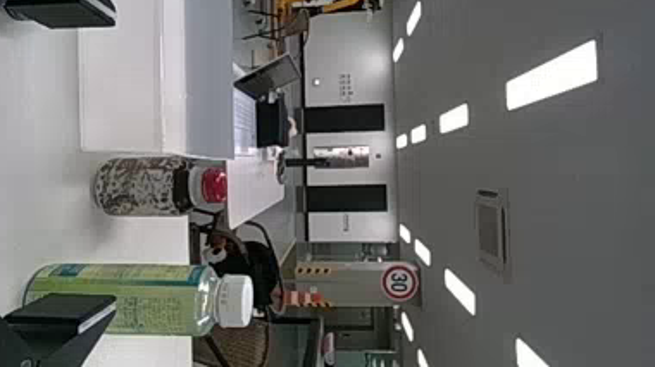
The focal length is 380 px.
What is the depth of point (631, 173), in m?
2.096
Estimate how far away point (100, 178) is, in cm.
39.0
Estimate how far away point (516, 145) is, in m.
3.323
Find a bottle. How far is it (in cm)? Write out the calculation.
Pixel: (176, 300)
Endpoints: (138, 333), (139, 265)
Size in the image = sqrt((139 - 138)^2 + (333 - 265)^2) = 68 px
Actual size ≈ 5.0 cm
Distance = focal length * actual size / size in the image = 380 * 5.0 / 68 = 27.9 cm
